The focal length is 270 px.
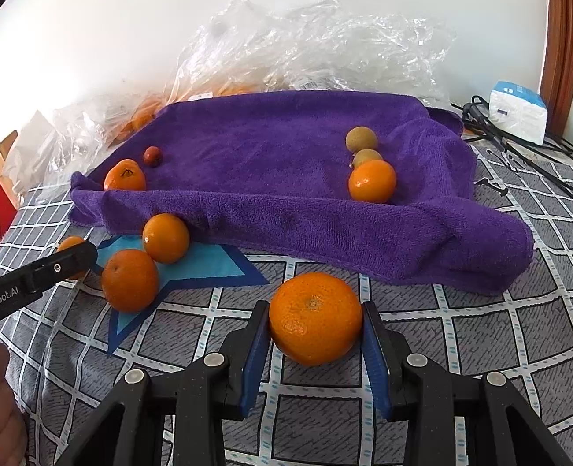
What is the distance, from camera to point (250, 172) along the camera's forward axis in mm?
232

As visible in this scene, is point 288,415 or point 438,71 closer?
point 288,415

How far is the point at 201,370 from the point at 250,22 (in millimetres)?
436

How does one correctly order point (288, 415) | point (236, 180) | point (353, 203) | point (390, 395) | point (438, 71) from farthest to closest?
1. point (438, 71)
2. point (236, 180)
3. point (353, 203)
4. point (288, 415)
5. point (390, 395)

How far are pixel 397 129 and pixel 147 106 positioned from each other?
409mm

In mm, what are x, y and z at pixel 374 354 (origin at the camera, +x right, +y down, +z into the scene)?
(29, 41, 82)

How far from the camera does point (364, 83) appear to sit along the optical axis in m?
0.313

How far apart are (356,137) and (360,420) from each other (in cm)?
20.8

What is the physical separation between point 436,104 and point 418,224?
0.936 feet

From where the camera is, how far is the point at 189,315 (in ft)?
0.482

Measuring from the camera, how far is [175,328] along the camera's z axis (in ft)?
0.460

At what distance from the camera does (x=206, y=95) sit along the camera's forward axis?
1.187ft

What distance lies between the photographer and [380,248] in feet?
0.443

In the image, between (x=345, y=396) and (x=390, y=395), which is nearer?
(x=390, y=395)

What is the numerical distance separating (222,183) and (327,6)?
0.340m

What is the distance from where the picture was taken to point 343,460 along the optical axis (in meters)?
0.082

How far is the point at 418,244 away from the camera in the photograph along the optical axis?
124 millimetres

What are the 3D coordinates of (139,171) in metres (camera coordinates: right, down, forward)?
(-0.137, -0.057, 0.221)

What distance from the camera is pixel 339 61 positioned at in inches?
12.84

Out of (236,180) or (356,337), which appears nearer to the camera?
(356,337)

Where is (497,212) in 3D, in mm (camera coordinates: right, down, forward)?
(103, -11, 104)

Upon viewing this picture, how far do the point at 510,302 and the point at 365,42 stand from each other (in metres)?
0.358

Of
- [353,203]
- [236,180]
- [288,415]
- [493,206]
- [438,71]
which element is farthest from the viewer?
[438,71]
